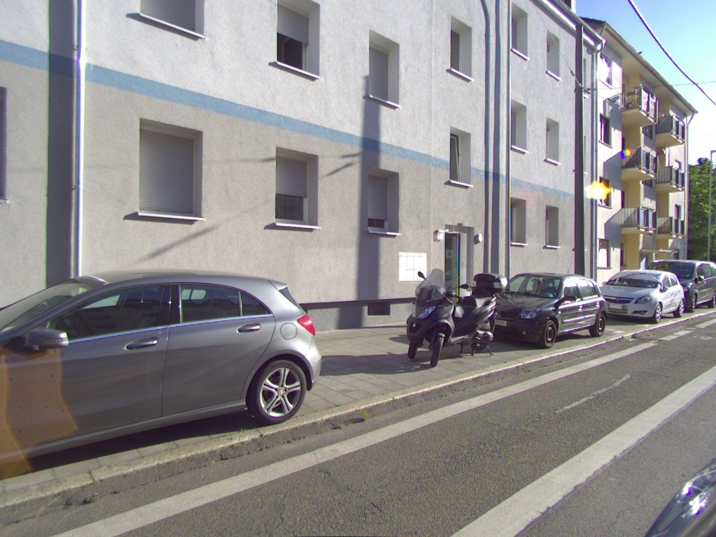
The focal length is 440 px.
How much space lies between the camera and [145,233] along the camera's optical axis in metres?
6.99

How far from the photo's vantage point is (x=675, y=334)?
36.9ft

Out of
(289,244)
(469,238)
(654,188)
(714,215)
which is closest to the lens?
(289,244)

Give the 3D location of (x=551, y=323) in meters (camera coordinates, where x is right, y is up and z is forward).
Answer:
(3.78, -1.04, 8.84)

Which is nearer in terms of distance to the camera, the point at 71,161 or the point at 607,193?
the point at 71,161

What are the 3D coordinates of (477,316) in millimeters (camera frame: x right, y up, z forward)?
(2029, -779, 7651)

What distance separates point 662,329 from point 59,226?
45.1 ft

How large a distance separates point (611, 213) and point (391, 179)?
14532 millimetres

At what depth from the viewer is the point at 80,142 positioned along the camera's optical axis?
246 inches

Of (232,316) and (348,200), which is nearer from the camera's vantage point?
(232,316)

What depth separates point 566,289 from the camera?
10.2m

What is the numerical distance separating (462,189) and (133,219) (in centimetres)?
899

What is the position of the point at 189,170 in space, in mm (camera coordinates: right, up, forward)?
(-3020, 1682, 7810)

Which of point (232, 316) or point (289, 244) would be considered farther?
point (289, 244)

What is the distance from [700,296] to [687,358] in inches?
435

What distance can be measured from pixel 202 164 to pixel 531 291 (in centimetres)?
784

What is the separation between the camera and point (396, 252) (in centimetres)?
1093

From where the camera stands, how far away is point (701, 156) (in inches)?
1624

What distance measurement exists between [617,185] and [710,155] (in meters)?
28.5

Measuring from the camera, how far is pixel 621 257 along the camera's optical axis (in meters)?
21.8

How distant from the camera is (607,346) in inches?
370

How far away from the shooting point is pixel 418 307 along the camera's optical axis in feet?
23.3

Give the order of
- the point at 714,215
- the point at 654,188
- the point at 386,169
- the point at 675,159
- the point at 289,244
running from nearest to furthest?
the point at 289,244 < the point at 386,169 < the point at 654,188 < the point at 675,159 < the point at 714,215
